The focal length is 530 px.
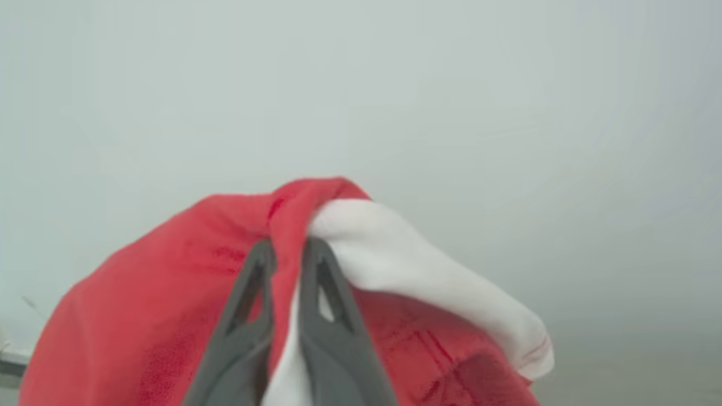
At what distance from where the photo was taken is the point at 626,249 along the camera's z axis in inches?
19.37

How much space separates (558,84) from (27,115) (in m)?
0.553

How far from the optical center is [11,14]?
1.674 ft

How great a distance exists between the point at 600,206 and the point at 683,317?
136 mm

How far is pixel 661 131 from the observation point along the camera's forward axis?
445 millimetres

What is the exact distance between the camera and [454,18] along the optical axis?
0.438m

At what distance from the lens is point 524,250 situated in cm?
51.2

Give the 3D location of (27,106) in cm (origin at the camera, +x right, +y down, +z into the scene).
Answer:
(-38.2, -11.4, 55.7)

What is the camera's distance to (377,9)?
44.5 centimetres

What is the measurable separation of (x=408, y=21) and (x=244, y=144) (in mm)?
196

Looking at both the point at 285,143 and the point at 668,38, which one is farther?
the point at 285,143

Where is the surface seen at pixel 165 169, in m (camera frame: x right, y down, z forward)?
(-0.215, -0.038, 0.555)

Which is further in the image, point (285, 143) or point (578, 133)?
point (285, 143)

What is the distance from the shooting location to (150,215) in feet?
1.922

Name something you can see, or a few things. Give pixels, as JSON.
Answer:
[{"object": "garment", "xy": [107, 390]}, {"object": "white band", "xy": [420, 266]}]

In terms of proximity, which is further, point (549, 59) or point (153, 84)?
point (153, 84)

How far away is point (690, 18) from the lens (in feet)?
1.340

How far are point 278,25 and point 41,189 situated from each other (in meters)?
0.382
